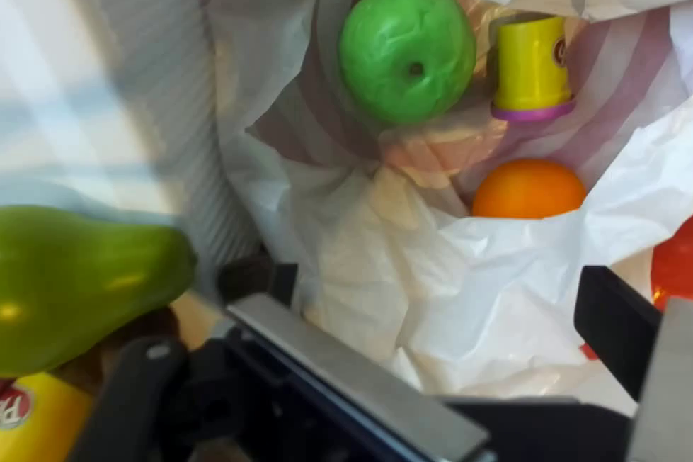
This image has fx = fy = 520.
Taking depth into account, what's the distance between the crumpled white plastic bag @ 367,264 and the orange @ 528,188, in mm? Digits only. 134
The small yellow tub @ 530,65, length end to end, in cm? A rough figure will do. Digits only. 6
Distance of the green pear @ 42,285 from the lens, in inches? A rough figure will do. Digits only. 7
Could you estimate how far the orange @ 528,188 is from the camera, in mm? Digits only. 356
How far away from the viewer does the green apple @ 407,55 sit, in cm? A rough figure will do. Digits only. 27
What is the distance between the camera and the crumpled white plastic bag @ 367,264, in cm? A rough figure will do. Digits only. 30
